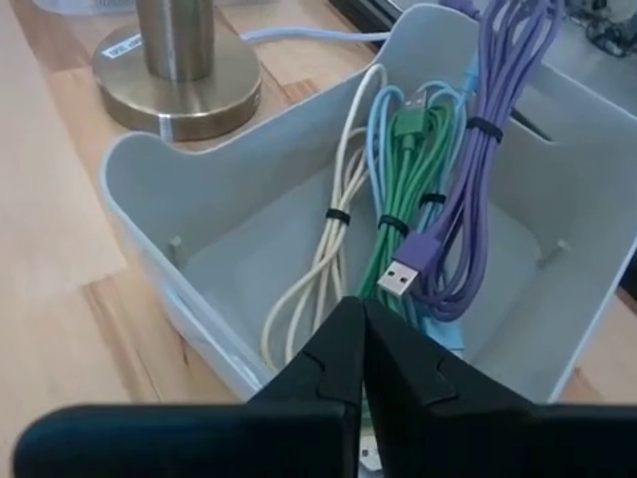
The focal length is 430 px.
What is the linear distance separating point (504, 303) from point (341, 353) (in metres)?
0.173

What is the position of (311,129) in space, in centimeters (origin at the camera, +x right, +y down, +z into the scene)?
(-0.4, -5.3, 21.1)

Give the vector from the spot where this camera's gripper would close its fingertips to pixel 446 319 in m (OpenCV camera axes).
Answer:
(0.041, 0.014, 0.066)

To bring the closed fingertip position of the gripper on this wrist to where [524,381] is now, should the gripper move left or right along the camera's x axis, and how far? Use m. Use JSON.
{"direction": "right", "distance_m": 0.053}

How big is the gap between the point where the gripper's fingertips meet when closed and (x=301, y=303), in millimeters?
86

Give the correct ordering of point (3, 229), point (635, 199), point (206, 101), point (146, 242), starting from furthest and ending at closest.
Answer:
point (206, 101)
point (3, 229)
point (635, 199)
point (146, 242)

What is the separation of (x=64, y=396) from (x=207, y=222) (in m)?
0.088

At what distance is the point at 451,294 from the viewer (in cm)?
17.7

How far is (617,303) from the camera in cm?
23.5

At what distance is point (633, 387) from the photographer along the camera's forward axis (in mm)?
209

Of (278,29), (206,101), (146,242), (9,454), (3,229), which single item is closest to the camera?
(146,242)

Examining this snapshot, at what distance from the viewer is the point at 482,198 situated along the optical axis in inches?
7.22

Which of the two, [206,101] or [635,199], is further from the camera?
[206,101]

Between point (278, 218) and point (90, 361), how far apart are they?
0.106 m

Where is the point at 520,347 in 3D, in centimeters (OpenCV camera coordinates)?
(7.7, 4.1, 16.4)

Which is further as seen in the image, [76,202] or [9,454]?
[76,202]

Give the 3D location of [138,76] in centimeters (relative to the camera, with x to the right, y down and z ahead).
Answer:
(-10.2, -9.2, 24.6)

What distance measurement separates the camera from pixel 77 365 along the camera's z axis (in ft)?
0.560

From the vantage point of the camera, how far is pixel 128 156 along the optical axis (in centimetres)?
13.6

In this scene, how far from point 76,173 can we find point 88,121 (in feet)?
0.129

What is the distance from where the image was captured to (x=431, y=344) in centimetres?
7.9

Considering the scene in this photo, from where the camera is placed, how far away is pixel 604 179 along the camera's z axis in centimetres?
20.0

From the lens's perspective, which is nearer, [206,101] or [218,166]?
[218,166]

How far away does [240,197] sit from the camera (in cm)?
20.3

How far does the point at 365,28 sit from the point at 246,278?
0.767ft

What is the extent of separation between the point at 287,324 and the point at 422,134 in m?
0.110

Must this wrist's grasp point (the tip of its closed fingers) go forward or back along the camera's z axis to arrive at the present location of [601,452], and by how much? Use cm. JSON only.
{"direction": "back", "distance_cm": 7.2}
